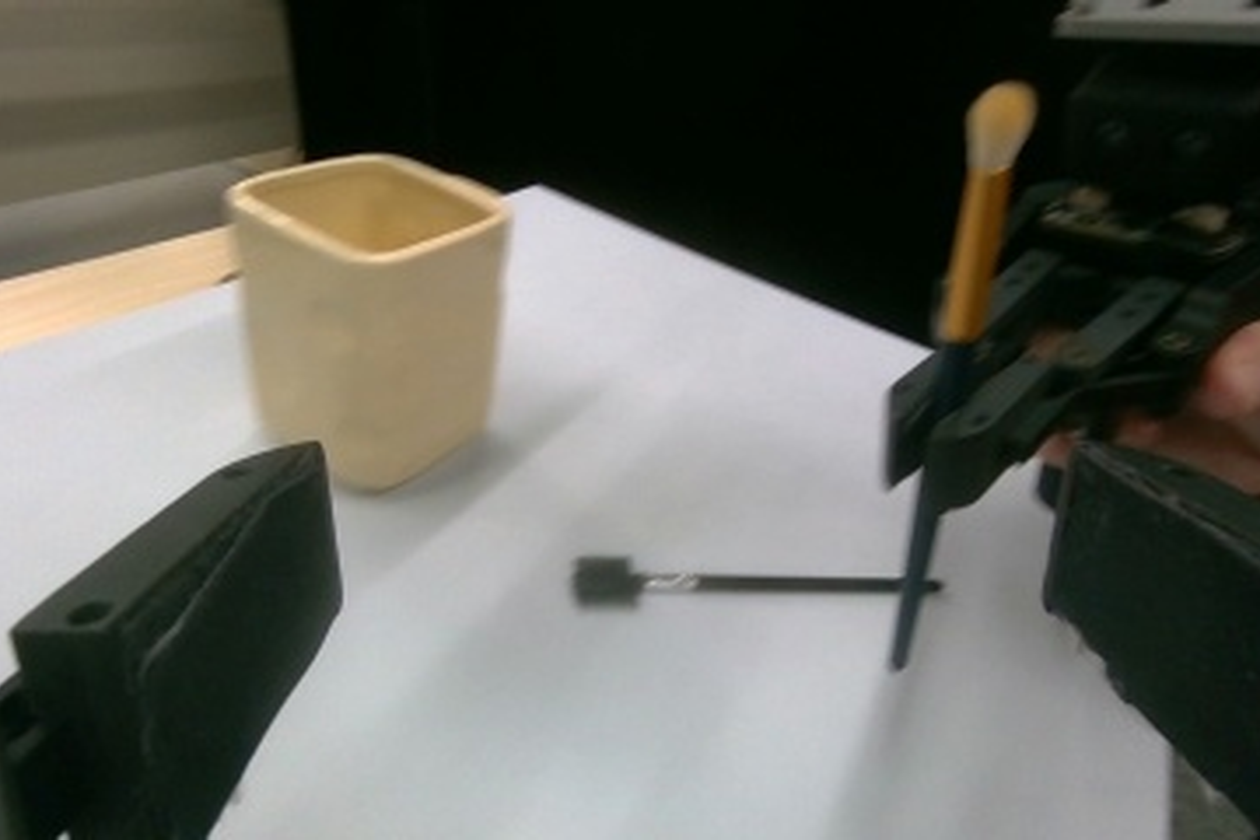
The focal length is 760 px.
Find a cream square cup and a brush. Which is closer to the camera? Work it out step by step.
Cream square cup: at (372, 211), depth ≈ 33.1 cm
Brush: at (1002, 113), depth ≈ 13.4 cm
Comparison: 13.4 < 33.1
Answer: brush
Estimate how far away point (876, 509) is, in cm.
36.9
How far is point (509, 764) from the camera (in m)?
0.235
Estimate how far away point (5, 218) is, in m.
1.309
